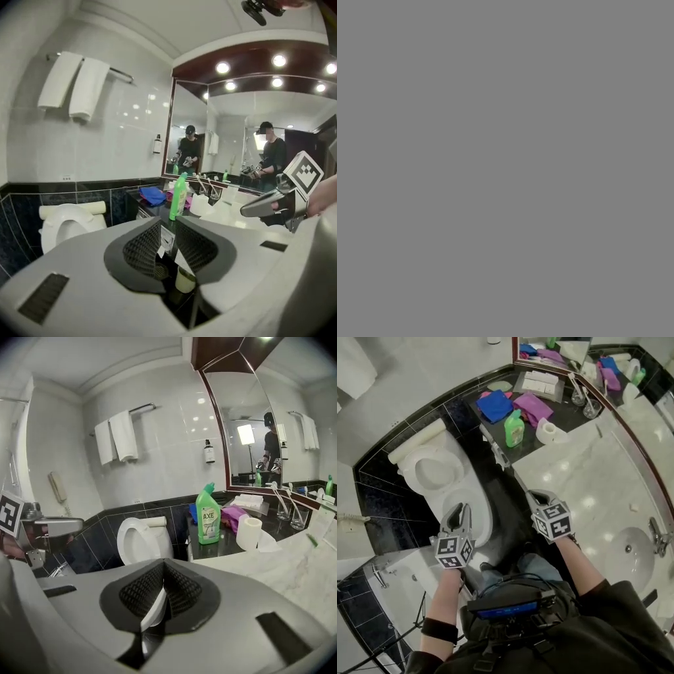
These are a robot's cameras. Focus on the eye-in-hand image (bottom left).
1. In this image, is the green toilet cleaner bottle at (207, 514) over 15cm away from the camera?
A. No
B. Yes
B
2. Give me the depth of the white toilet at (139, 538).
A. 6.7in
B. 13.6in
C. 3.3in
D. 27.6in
D
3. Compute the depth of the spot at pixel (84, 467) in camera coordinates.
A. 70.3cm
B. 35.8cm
A
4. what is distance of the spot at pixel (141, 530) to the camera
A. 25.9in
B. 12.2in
A
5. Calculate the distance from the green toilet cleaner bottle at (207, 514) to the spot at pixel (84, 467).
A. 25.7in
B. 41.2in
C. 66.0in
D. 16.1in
B
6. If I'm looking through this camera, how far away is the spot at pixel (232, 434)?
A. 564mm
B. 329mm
A
